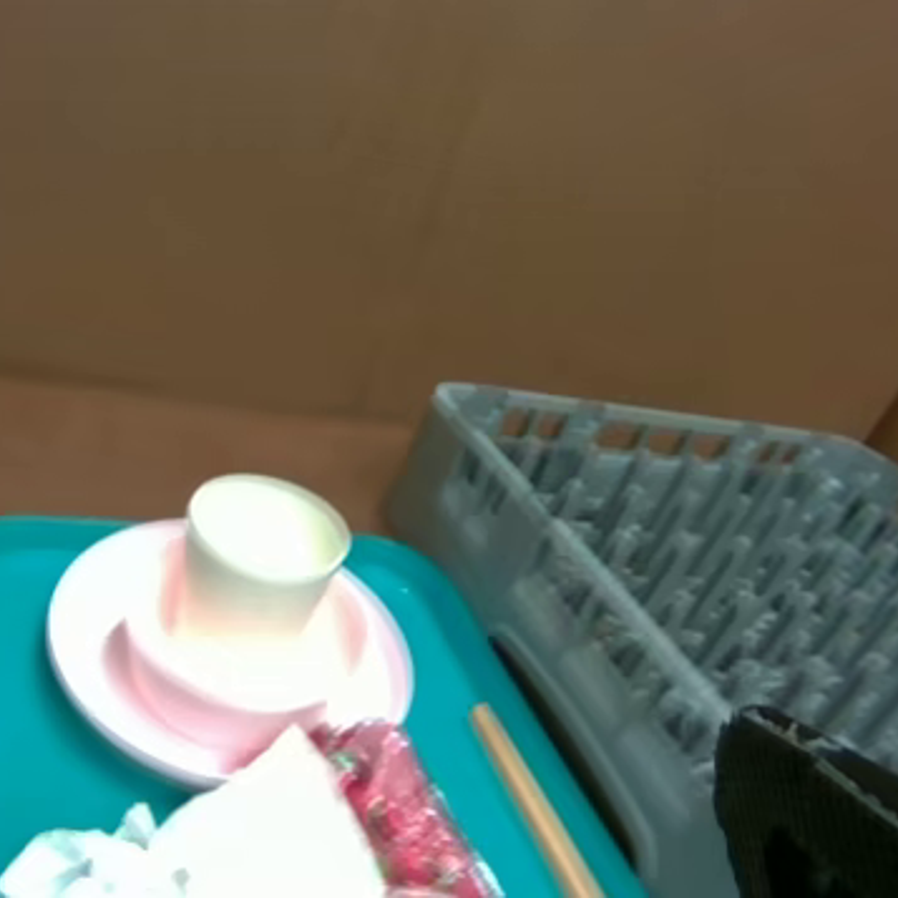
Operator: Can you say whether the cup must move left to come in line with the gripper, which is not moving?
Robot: no
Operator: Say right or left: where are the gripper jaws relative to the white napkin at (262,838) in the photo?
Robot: right
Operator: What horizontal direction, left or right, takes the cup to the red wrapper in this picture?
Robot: right
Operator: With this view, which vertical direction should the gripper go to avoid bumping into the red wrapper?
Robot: up
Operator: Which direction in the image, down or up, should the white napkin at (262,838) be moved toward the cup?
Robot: up
